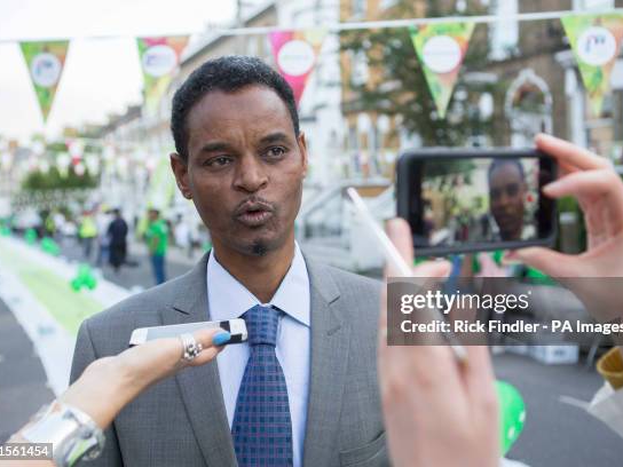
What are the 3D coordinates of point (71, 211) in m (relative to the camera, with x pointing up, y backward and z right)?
(1.90, -51.50, -20.42)

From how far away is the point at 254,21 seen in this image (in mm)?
29252

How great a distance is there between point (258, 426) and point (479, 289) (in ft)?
2.40

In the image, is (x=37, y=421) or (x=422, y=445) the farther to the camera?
(x=37, y=421)

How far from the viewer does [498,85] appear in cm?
1538

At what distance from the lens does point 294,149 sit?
188cm

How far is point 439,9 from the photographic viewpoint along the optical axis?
1464cm

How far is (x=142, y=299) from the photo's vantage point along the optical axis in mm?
1897

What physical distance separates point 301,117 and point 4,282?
13.7m

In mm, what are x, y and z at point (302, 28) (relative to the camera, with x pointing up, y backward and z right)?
(1912, -5581, -79)

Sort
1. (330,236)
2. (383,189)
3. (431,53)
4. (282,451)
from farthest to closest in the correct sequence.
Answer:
1. (383,189)
2. (330,236)
3. (431,53)
4. (282,451)

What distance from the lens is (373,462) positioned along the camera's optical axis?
1689 mm

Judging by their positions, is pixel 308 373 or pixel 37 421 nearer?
pixel 37 421

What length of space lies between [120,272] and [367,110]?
8.66 metres

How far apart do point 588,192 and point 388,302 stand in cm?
45

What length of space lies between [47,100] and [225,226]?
4.72 m

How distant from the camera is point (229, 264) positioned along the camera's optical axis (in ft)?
6.20

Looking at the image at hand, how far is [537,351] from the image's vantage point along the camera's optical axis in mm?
7946

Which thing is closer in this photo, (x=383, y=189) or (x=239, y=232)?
(x=239, y=232)

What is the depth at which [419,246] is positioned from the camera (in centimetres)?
108

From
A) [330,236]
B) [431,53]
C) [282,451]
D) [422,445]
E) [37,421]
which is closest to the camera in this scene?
[422,445]

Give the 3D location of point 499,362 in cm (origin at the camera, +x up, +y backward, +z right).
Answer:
(-171, -792, 250)

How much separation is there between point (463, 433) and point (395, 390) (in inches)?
3.9
